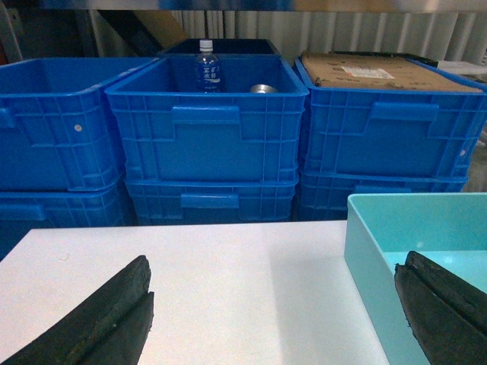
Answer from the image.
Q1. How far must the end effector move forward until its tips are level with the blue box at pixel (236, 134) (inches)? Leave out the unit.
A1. 16

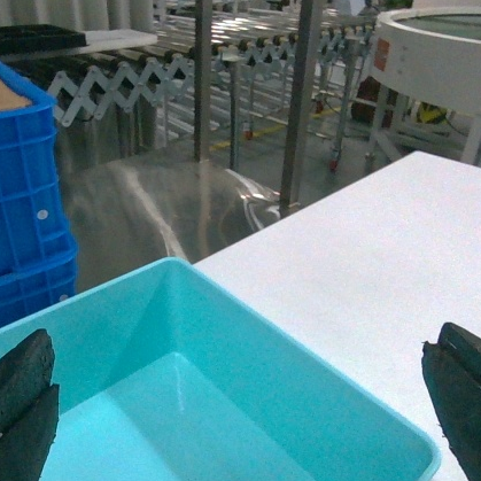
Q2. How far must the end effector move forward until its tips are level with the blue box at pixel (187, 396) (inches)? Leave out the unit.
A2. 7

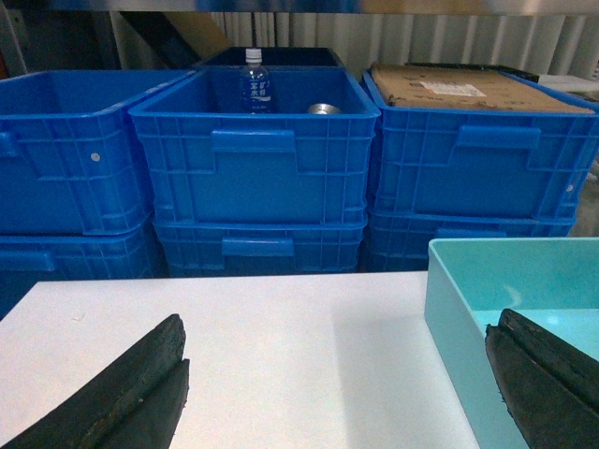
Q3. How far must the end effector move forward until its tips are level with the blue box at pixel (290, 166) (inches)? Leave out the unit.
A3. 16

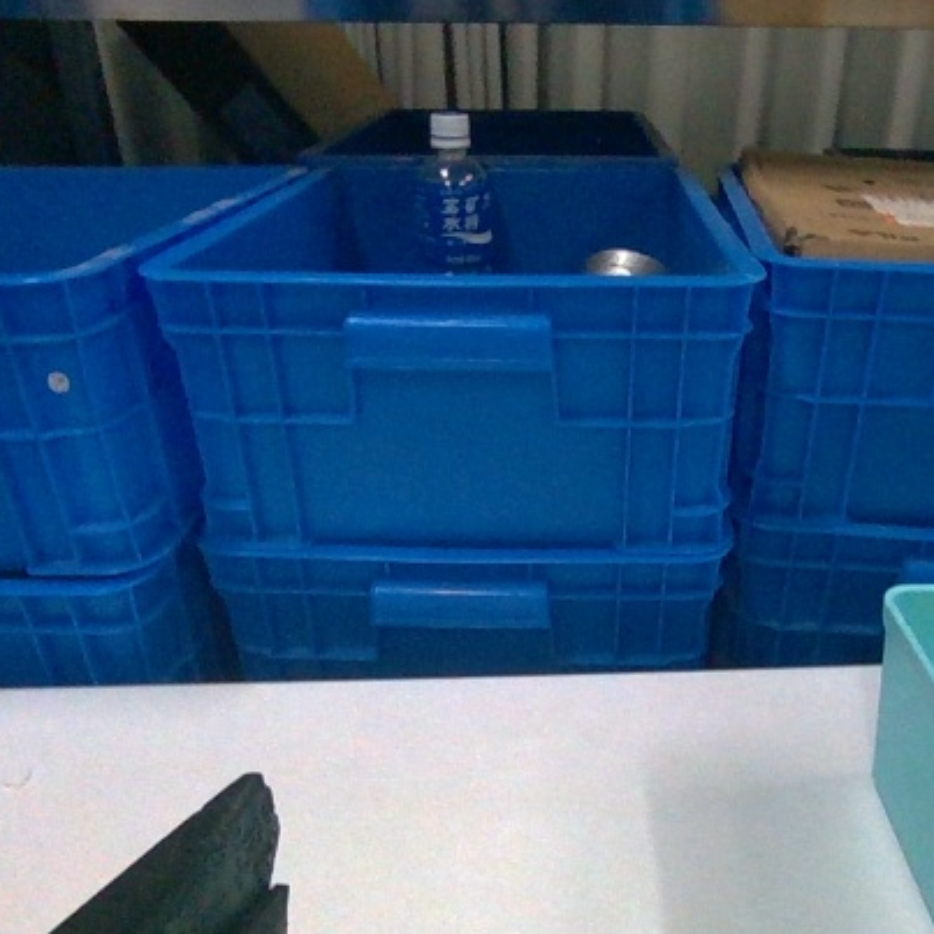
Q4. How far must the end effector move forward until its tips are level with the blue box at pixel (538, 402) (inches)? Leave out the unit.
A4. 16

